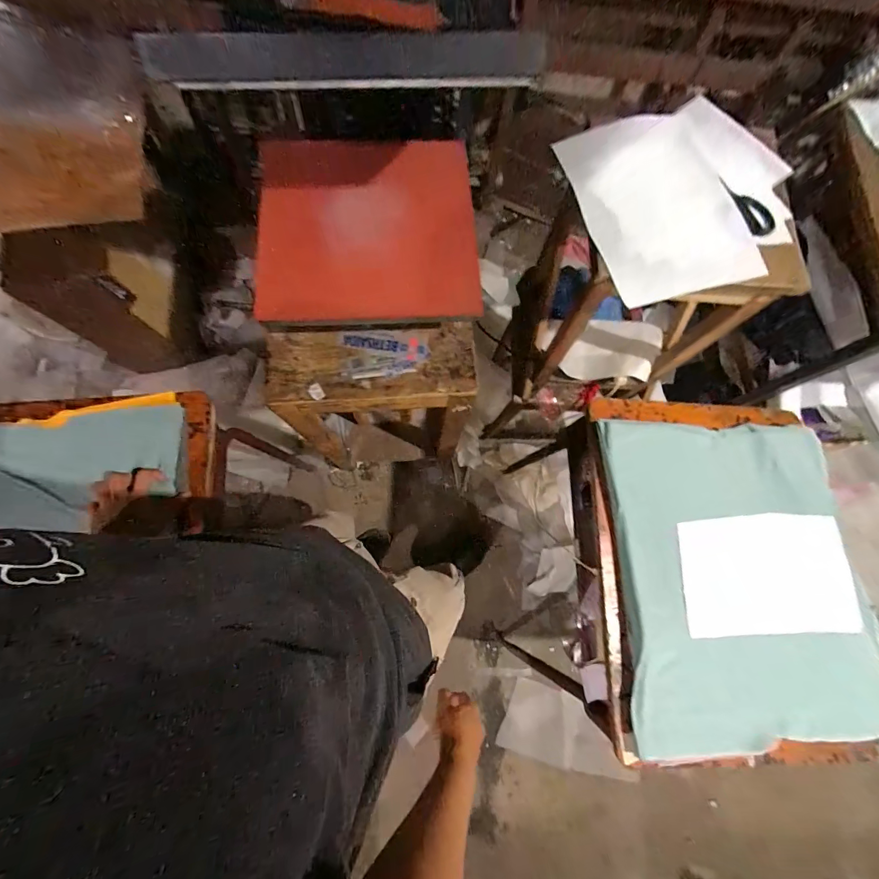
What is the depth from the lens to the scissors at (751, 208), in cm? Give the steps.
Edge pixels: (723, 179), (756, 237)
Physical size across the line of sight ≈ 10.0 cm
Size in pixels = √((756 − 723)² + (237 − 179)²) = 67 px
Focal length ≈ 380 px
Depth = focal length × physical size / size in pixels = 380 × 10.0 / 67 = 56.7 cm
